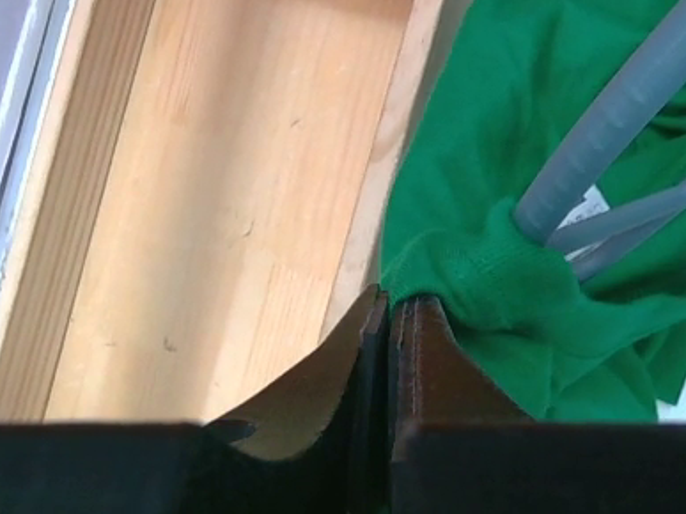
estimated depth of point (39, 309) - 48 cm
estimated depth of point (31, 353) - 48 cm
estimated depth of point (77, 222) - 48 cm
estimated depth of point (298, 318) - 42 cm
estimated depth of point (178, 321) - 46 cm
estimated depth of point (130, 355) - 47 cm
